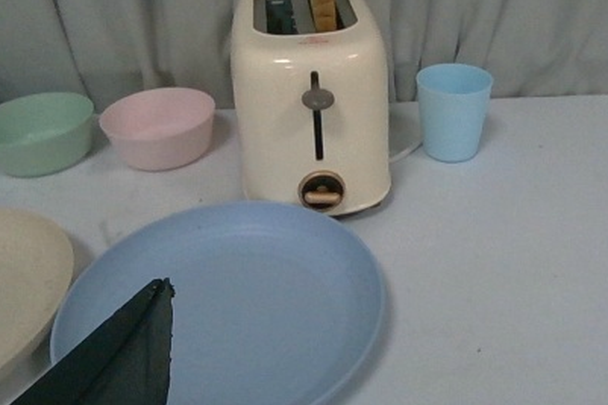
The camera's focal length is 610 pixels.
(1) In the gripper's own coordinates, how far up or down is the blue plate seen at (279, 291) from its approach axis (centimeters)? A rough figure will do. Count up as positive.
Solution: -26
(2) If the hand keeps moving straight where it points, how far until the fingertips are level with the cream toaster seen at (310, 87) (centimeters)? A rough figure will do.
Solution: 35
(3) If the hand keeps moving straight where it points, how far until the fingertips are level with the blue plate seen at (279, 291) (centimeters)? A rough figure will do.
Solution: 27
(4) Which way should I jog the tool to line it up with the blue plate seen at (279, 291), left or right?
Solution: left
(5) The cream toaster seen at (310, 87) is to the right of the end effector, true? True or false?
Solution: false
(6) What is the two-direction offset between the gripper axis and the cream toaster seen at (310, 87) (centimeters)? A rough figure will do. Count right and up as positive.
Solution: [-4, -13]
